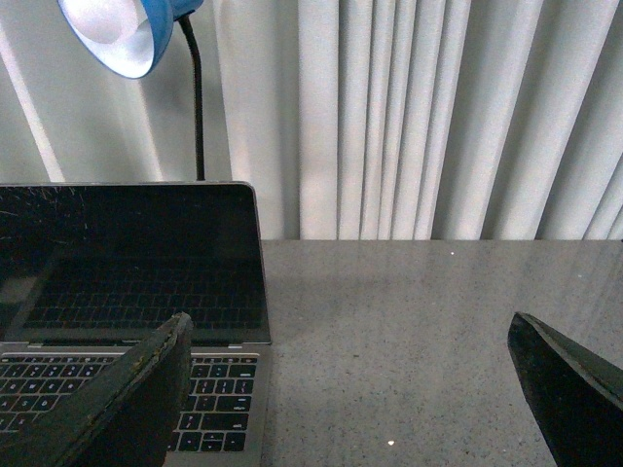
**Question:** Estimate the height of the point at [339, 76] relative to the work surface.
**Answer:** It's 245mm up.

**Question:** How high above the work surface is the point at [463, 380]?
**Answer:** Its height is 0mm.

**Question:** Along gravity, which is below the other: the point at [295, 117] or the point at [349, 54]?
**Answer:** It's the point at [295, 117].

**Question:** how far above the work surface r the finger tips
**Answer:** The drop is 249mm.

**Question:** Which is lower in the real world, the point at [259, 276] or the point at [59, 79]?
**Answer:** It's the point at [259, 276].

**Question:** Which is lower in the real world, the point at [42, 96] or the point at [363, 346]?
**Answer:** The point at [363, 346] is lower.

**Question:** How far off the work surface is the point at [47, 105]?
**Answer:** It's 210mm up.

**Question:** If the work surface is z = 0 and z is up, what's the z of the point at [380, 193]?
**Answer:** Its height is 80mm.

